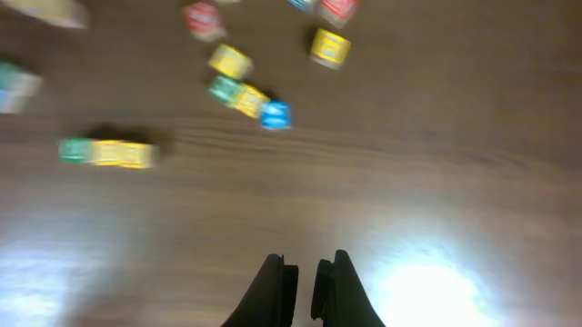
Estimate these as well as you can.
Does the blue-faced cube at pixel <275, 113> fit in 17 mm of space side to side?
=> no
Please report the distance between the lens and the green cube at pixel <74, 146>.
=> approx. 362 mm
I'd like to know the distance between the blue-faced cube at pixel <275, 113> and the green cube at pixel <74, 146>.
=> approx. 253 mm
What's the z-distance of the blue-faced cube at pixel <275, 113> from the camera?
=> approx. 363 mm
